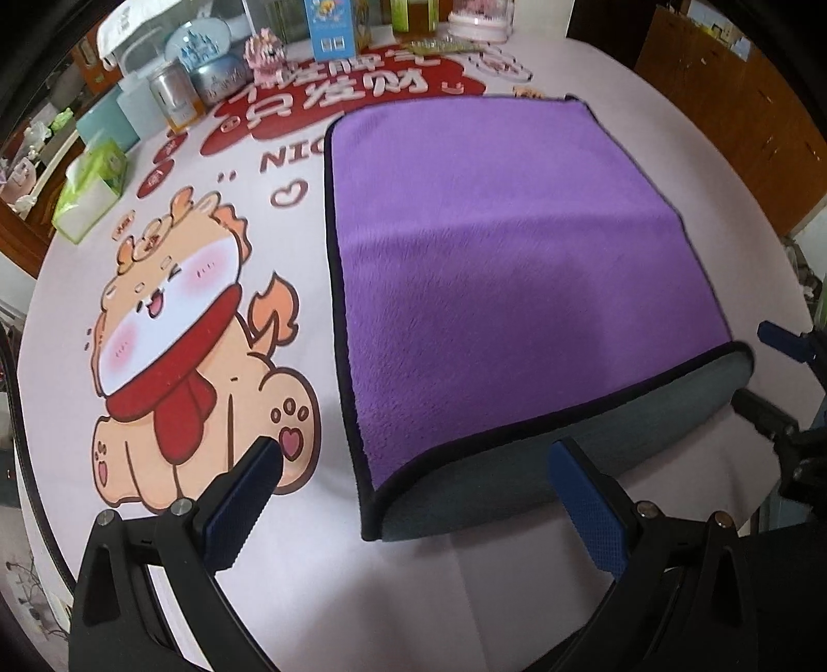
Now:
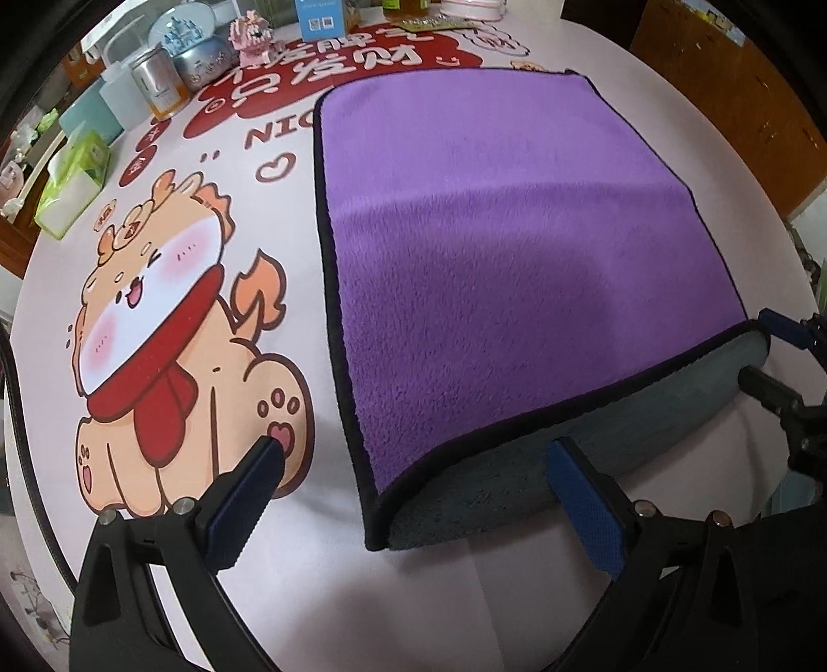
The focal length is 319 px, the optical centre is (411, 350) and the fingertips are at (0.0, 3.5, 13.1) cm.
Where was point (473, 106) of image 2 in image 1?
[474, 137]
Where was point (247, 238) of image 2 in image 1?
[263, 261]
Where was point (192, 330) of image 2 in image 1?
[211, 343]
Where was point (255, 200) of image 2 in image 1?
[270, 225]
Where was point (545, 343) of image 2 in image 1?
[528, 364]
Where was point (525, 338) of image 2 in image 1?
[511, 361]
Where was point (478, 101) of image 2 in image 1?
[480, 131]
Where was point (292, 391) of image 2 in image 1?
[302, 401]
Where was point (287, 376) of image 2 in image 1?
[298, 387]
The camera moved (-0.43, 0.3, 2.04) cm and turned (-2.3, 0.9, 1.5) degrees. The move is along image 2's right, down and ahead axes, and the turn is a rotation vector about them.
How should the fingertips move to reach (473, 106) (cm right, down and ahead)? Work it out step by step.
In image 1: (474, 137)
Lens distortion: too large to triangulate
Depth ≈ 18.9 cm
Right of the camera ≈ 4.8 cm
Down from the camera ≈ -18.8 cm
Offset = (right, down, depth) - fingertips = (4.8, -18.8, 18.9) - (0.0, 3.5, 13.1) = (4.8, -22.3, 5.8) cm
Between the fingers? no
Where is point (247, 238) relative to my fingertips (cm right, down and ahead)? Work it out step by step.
In image 1: (263, 261)
Lens distortion: too large to triangulate
Depth ≈ 16.2 cm
Right of the camera ≈ -9.7 cm
Down from the camera ≈ -6.6 cm
Offset = (right, down, depth) - fingertips = (-9.7, -6.6, 16.2) - (0.0, 3.5, 13.1) = (-9.7, -10.1, 3.1) cm
Between the fingers? no
